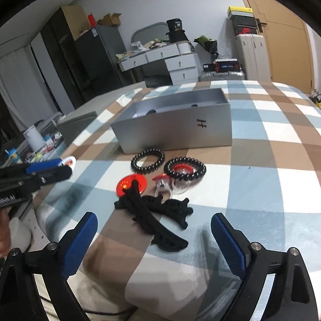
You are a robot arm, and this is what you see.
> I want to know how far the surface at (79,71) is from the camera.
A. 121.8 centimetres B. 197.1 centimetres
B
> Between the surface at (268,151) and the surface at (238,99), which is at greater depth?
A. the surface at (238,99) B. the surface at (268,151)
A
> Estimate how far from the lens the surface at (253,69) is.
A. 115.8 centimetres B. 177.1 centimetres
A
> I wonder if the surface at (176,100) is further away from the camera than the surface at (45,130).
A. No B. Yes
A
> Give an estimate of the distance between the surface at (268,151) and the surface at (79,71).
A. 404.8 centimetres B. 276.9 centimetres
B
> For this image, determine the depth of the surface at (230,140).
A. 11.0 centimetres B. 20.1 centimetres C. 6.1 centimetres
B
